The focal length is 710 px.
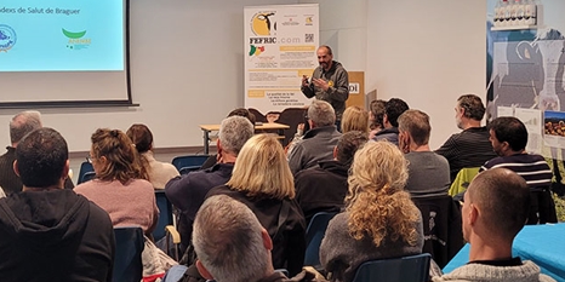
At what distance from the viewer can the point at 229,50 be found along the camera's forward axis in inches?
438

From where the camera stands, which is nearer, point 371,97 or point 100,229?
point 100,229

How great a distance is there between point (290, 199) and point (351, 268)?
1.53ft

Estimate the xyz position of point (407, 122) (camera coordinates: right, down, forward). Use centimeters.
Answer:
(71, -10, 405)

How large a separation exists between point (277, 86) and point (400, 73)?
2.03 m

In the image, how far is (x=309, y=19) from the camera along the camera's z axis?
9.87 m

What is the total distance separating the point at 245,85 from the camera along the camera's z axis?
10.1m

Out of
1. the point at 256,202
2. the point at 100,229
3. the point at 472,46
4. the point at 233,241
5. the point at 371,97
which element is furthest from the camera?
the point at 371,97

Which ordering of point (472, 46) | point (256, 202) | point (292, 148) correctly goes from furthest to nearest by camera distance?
point (472, 46) > point (292, 148) > point (256, 202)

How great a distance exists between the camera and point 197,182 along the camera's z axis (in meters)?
3.49

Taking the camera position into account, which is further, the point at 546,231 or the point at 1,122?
the point at 1,122

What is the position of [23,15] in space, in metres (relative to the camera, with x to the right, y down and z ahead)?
(-3.63, -1.77, 9.76)

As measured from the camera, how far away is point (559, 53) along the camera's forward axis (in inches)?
254

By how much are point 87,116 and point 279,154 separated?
7768 millimetres

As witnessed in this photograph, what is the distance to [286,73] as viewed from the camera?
33.1ft

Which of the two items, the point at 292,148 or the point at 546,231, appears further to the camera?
the point at 292,148

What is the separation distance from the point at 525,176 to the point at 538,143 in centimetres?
286

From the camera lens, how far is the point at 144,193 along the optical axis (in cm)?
363

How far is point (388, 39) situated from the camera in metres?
8.99

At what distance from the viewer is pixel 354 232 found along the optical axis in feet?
9.25

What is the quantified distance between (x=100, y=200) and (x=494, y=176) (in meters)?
2.21

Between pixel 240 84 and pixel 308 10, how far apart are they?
1970 millimetres

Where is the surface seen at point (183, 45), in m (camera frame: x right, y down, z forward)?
(-1.53, -1.48, 10.82)
